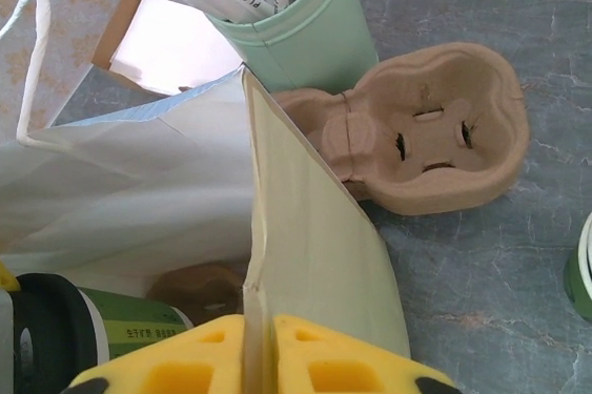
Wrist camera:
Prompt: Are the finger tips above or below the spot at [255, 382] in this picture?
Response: Above.

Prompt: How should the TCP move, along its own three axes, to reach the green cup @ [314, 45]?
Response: Right by 3.8 cm / up by 3.0 cm / forward by 22.9 cm.

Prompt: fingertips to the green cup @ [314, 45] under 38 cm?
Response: Yes.

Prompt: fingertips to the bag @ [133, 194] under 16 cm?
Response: Yes.

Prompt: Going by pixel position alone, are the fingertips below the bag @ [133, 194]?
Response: Yes.

